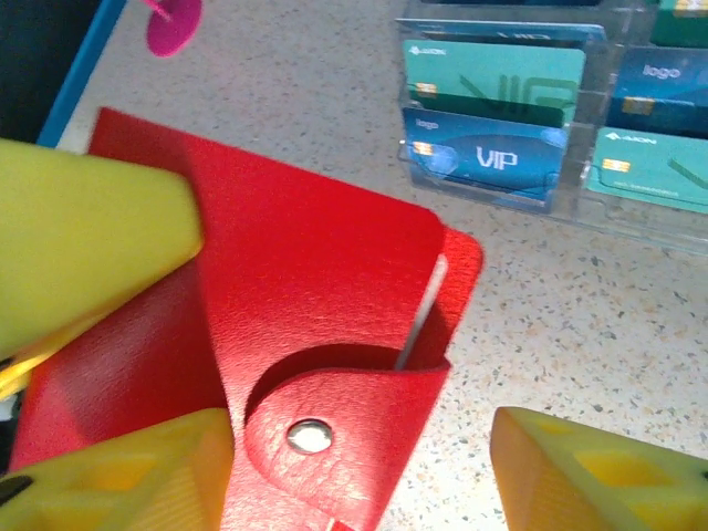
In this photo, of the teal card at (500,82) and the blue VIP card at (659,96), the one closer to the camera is the blue VIP card.
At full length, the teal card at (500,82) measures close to 8.4 centimetres.
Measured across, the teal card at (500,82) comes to 3.6 centimetres.
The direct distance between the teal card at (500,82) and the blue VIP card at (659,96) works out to 6.6 centimetres.
